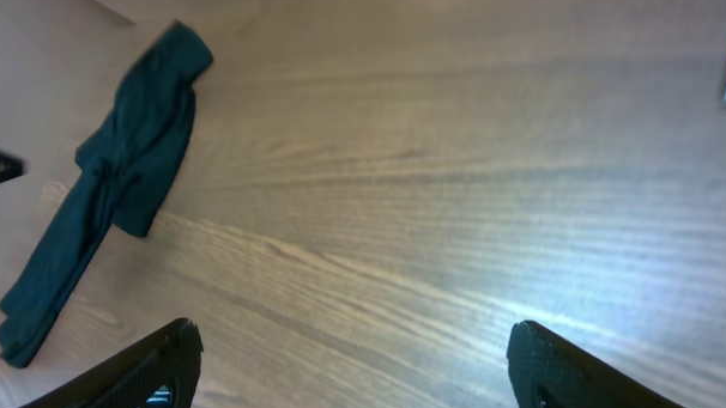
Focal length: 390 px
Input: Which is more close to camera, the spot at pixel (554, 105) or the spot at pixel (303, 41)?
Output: the spot at pixel (554, 105)
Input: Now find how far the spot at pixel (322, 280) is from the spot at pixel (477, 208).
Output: 6.6 inches
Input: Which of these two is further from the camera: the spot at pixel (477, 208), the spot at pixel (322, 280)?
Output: the spot at pixel (322, 280)
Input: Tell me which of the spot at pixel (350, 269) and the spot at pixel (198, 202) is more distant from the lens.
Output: the spot at pixel (198, 202)
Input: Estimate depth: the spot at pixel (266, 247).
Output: 17.5 inches
